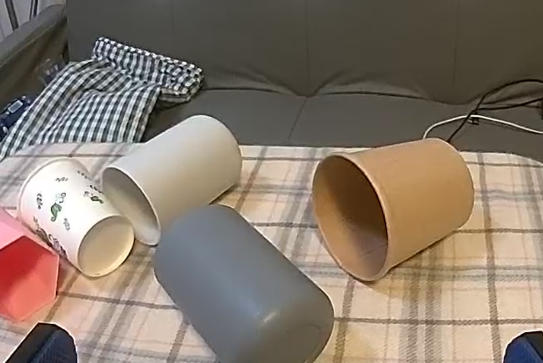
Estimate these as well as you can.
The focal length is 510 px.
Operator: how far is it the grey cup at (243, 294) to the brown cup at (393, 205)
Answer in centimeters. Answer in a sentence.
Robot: Taking depth into account, the grey cup at (243, 294) and the brown cup at (393, 205) are 10.5 cm apart.
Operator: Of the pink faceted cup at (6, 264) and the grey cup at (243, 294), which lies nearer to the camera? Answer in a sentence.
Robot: Of the pink faceted cup at (6, 264) and the grey cup at (243, 294), nearest the camera position is the grey cup.
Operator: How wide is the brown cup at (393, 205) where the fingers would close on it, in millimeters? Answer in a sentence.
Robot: The breadth of the brown cup at (393, 205) is about 79 mm.
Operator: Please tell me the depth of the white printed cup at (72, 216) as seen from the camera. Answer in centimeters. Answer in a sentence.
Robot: Relative to the camera, the white printed cup at (72, 216) sits at a depth of 34.2 cm.
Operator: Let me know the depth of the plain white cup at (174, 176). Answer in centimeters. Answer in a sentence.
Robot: The depth of the plain white cup at (174, 176) is 37.5 cm.
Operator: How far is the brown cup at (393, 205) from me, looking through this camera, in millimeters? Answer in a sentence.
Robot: Looking through the camera, the brown cup at (393, 205) is about 306 mm away.
